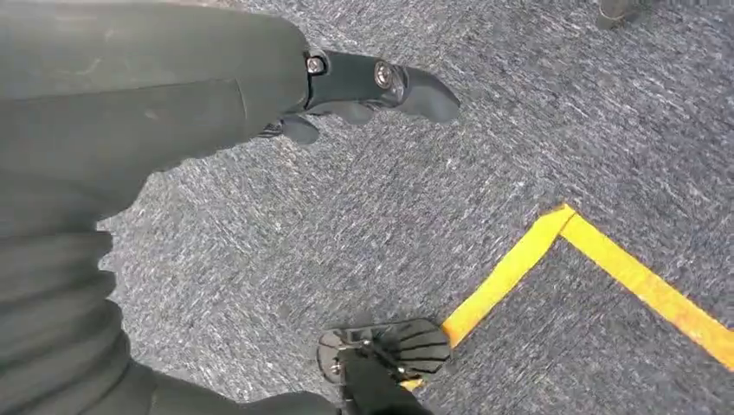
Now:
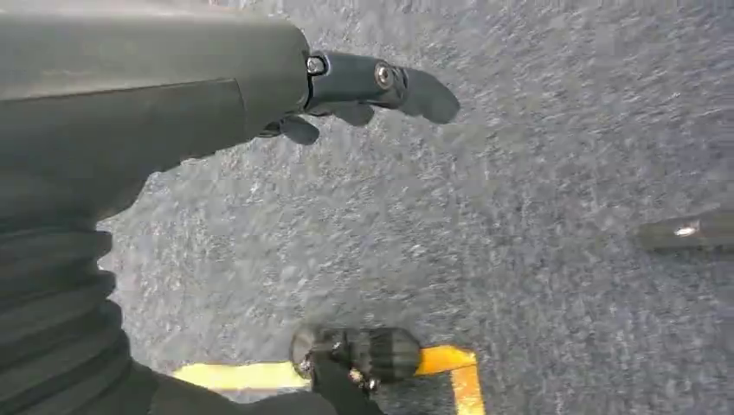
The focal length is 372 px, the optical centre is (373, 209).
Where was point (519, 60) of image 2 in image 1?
[521, 49]
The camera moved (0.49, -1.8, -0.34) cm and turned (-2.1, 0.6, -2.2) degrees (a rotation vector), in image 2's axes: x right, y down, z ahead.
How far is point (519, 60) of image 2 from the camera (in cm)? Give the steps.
Same point in image 1: (521, 49)
Lens distortion: small
Without the rotation = (521, 49) rotated by (2.1, -0.6, 2.2) degrees = (525, 39)
Disparity in y = 39 − 60 = -21 px
Pixels from centre = 39 − 209 = -170 px
Depth = (focal length × move down − pixels from centre × move ahead) / disparity = (372 × (-1.8) − (-170) × (-0.34)) / (-21) = (-669.6 − 57.8) / (-21) = -727.4 / (-21) = 34.6 cm
